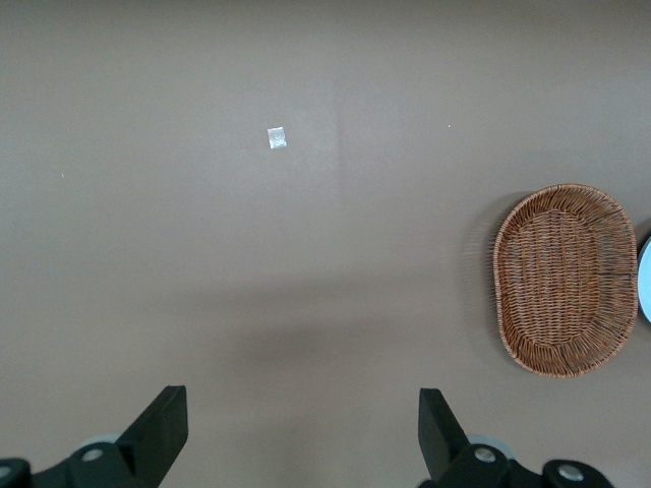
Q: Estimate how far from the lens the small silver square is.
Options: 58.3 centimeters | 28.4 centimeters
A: 58.3 centimeters
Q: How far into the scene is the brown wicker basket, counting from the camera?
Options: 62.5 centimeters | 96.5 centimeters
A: 62.5 centimeters
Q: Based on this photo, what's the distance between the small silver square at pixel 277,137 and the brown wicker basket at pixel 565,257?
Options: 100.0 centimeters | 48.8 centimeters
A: 48.8 centimeters
